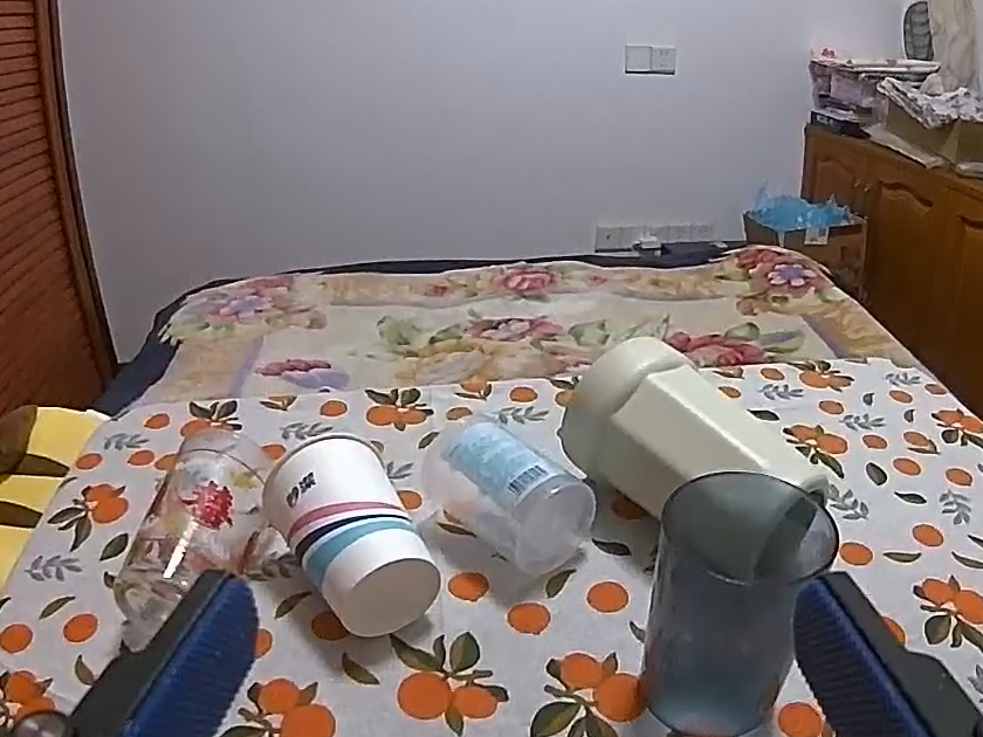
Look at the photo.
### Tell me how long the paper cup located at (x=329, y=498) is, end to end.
101 millimeters.

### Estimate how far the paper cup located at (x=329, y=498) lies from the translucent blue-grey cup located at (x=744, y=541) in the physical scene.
187 millimeters.

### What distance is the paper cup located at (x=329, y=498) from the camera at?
323 millimeters.

